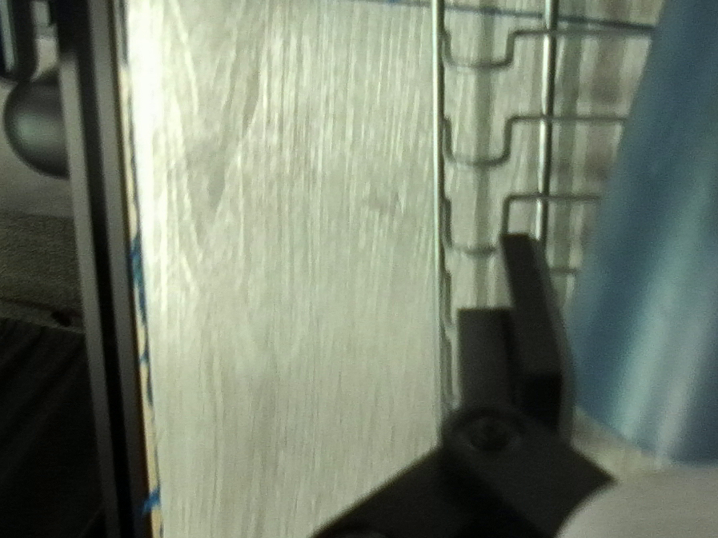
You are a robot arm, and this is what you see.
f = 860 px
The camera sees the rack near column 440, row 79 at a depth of 11.0 in.
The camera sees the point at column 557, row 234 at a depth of 11.8 in.
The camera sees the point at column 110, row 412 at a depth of 14.7 in.
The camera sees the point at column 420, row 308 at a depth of 12.7 in.
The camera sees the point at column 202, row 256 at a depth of 12.9 in.
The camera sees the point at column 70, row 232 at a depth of 55.2 in.
